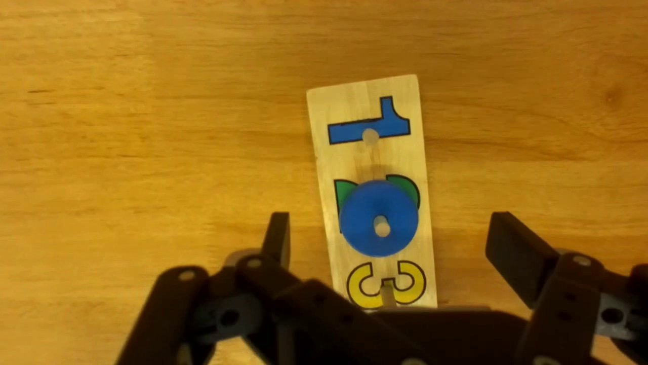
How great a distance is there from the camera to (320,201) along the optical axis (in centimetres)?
19.9

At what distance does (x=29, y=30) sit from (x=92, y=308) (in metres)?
0.153

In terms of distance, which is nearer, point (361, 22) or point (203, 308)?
point (203, 308)

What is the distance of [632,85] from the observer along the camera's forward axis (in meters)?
0.182

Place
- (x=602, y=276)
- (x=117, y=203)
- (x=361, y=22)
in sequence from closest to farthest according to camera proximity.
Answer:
1. (x=602, y=276)
2. (x=361, y=22)
3. (x=117, y=203)

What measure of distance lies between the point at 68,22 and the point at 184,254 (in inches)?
5.18

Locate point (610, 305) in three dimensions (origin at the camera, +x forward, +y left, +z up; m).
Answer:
(0.111, -0.085, -0.036)

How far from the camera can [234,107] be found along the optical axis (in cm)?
19.0

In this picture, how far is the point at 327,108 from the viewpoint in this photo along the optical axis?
188 millimetres

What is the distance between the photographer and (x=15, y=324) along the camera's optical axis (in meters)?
0.219

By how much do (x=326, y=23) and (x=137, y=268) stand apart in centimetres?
16.7

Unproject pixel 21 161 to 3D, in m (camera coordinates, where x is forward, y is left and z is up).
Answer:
(0.200, 0.163, 0.012)

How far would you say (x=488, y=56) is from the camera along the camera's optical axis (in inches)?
7.15

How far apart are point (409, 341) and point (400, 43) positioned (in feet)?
0.486

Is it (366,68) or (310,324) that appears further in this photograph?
(366,68)

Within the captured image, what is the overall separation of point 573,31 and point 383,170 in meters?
0.111

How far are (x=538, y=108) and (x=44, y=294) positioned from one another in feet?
0.947

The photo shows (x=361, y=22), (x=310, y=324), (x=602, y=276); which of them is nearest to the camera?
(x=310, y=324)

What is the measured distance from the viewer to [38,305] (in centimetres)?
21.7

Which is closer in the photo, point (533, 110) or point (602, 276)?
point (602, 276)

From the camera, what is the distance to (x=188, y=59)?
0.186 metres

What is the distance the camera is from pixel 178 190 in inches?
7.88

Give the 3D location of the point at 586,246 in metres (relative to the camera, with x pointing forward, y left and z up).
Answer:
(0.199, -0.140, -0.033)
